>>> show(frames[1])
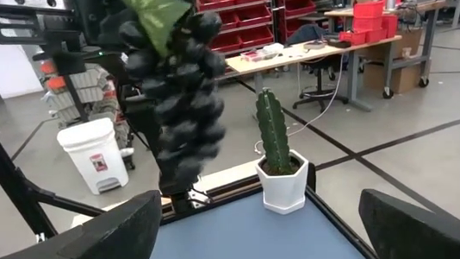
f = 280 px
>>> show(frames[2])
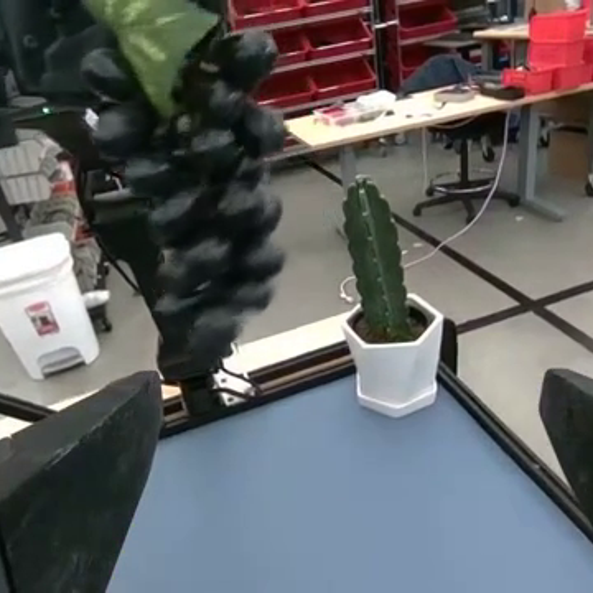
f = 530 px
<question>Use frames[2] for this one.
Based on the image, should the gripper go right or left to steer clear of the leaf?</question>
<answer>right</answer>
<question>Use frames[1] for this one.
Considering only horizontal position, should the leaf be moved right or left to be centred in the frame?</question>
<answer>right</answer>
